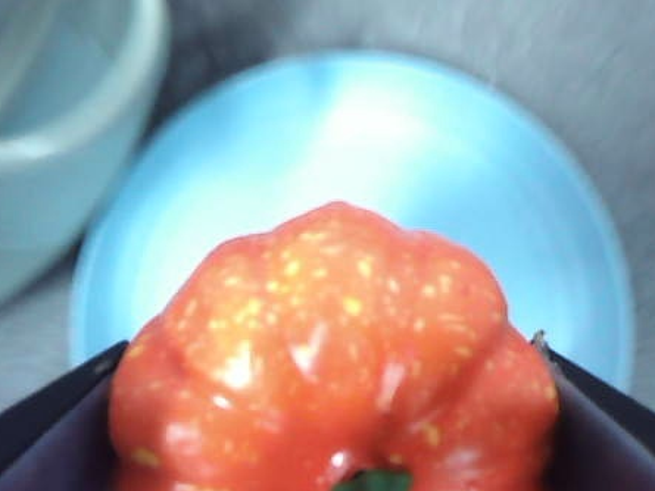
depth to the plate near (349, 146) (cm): 27.7
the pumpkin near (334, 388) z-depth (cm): 9.1
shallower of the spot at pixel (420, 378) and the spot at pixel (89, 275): spot at pixel (420, 378)
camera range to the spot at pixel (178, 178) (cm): 26.8
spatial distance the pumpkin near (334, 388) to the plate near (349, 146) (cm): 19.6
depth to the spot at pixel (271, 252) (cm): 10.2
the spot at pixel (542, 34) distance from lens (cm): 28.7
